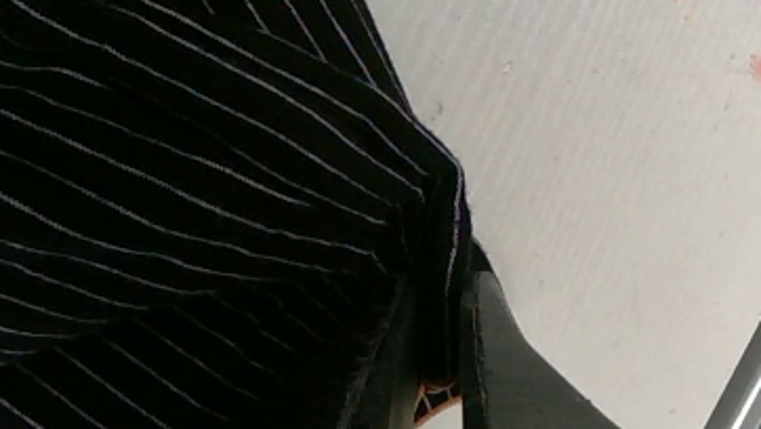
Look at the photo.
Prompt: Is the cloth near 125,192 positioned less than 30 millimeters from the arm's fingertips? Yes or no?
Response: No.

